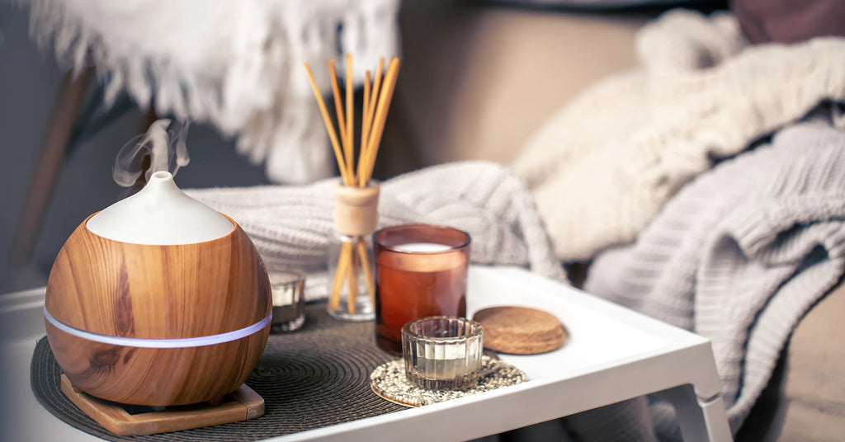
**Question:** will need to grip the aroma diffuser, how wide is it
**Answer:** 15 cm

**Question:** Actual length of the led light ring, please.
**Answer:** 15 cm

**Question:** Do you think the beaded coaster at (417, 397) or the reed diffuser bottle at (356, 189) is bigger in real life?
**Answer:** the reed diffuser bottle

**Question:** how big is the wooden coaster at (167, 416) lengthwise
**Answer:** 13 cm

